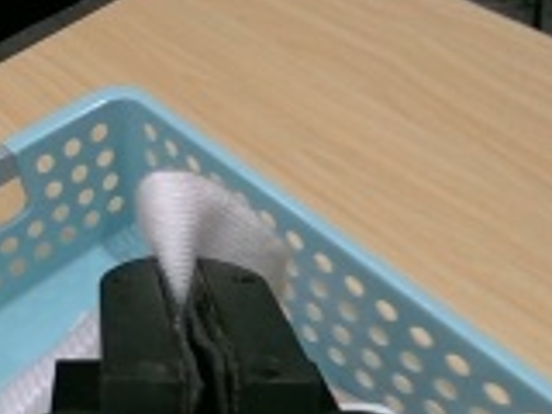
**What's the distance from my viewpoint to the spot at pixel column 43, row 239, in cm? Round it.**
35 centimeters.

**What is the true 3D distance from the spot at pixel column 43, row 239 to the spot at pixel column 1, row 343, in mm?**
54 millimeters.

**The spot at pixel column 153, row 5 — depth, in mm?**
539 millimeters.

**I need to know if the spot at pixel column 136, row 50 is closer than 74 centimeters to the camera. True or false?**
True.

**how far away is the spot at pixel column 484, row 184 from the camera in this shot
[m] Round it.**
0.43 meters.

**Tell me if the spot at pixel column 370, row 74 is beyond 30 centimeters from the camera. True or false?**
True.

